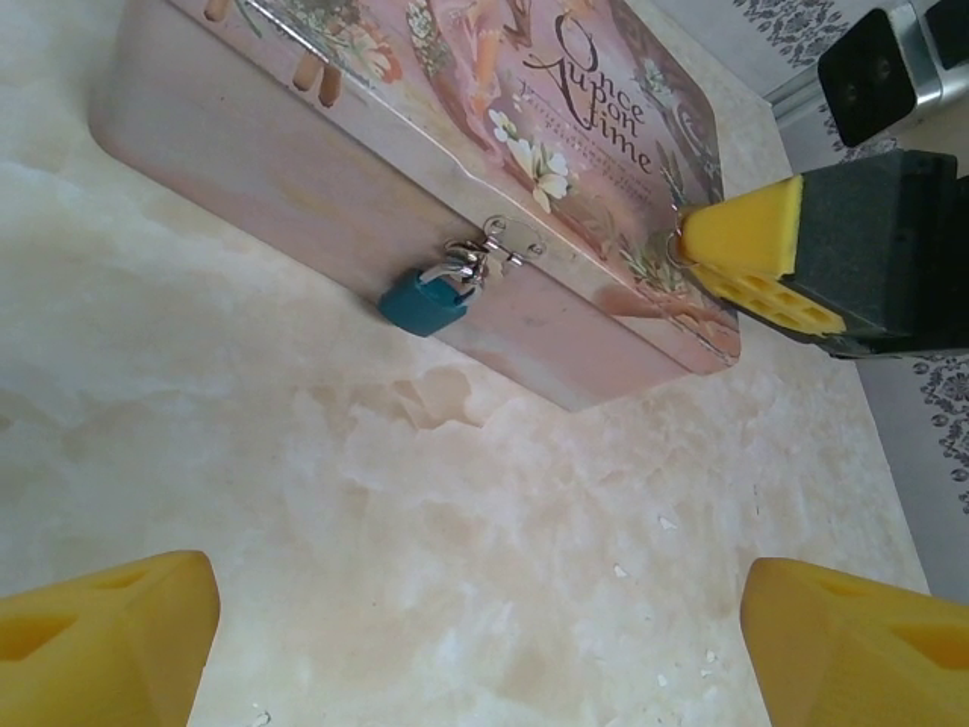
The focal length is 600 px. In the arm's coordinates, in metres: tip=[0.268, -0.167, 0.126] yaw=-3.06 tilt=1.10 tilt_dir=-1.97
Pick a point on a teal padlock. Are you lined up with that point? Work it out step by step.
Teal padlock: at (426, 303)
Going straight down, the gripper lands at: (217, 616)
Gap right in the image ≈ 0.041 m
Gap up in the image ≈ 0.104 m
Image right, in the arm's axes = (cos(yaw), sin(yaw)) = (cos(-3.06), sin(-3.06)) = (-0.997, -0.082)
Image up, in the arm's axes = (-sin(yaw), cos(yaw)) = (0.082, -0.997)
Move = gap right · image right + gap up · image up = 0.041 · (-0.997, -0.082) + 0.104 · (0.082, -0.997) = (-0.032, -0.107) m
New position = tip + move = (0.268, -0.167) + (-0.032, -0.107) = (0.236, -0.274) m
Length of the move = √((-0.032)² + (-0.107)²) = 0.112 m
Lined up (within 0.02 m)? 0.112 ≥ 0.02, so no
